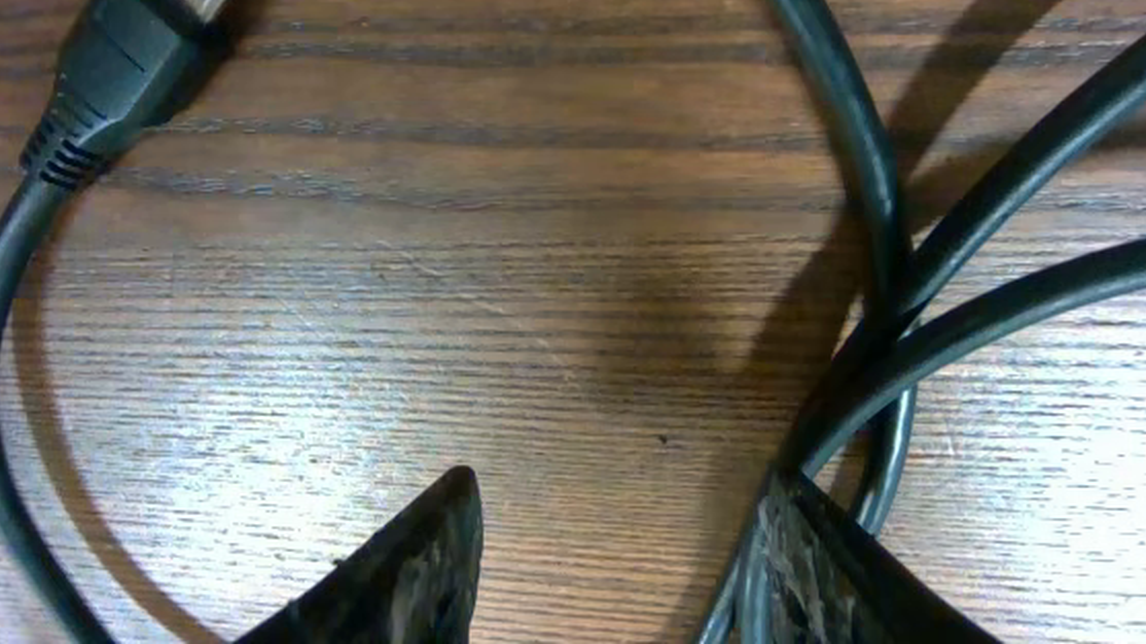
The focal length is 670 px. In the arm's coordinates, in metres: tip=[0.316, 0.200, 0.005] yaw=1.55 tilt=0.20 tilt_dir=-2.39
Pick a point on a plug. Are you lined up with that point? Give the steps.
Plug: pixel (147, 46)
Going straight down, the gripper lands at: (642, 449)
Gap right in the image: about -0.070 m
Gap up in the image: about 0.064 m
Image right, in the arm's axes = (cos(yaw), sin(yaw)) = (cos(1.55), sin(1.55)) = (0.021, 1.000)
Image up, in the arm's axes = (-sin(yaw), cos(yaw)) = (-1.000, 0.021)
Move = gap right * image right + gap up * image up = -0.070 * (0.021, 1.000) + 0.064 * (-1.000, 0.021) = (-0.065, -0.069) m
New position = tip + move = (0.316, 0.200) + (-0.065, -0.069) = (0.251, 0.131) m
Length of the move = sqrt((-0.065)^2 + (-0.069)^2) = 0.095 m
Lined up (within 0.02 m)? 0.095 >= 0.02, so no
